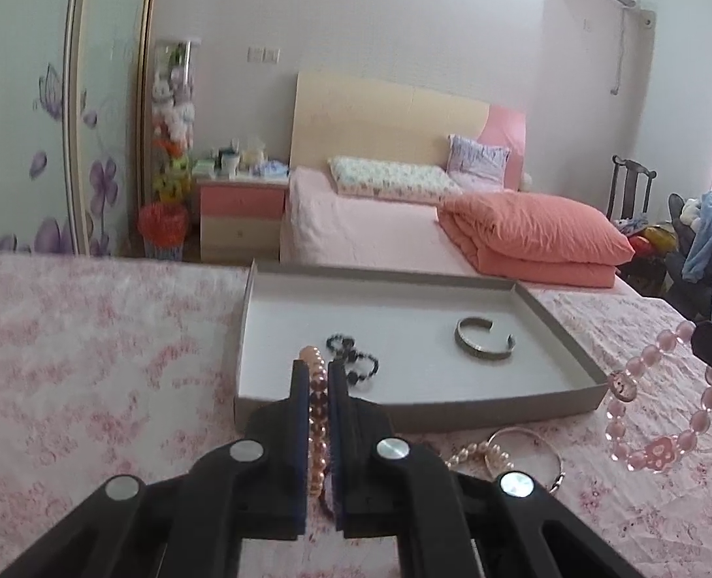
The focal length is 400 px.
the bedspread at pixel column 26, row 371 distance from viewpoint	0.245 metres
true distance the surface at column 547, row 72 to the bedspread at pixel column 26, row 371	2.987 metres
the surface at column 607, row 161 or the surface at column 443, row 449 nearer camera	the surface at column 443, row 449
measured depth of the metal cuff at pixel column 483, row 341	0.407 metres
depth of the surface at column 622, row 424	0.311 metres
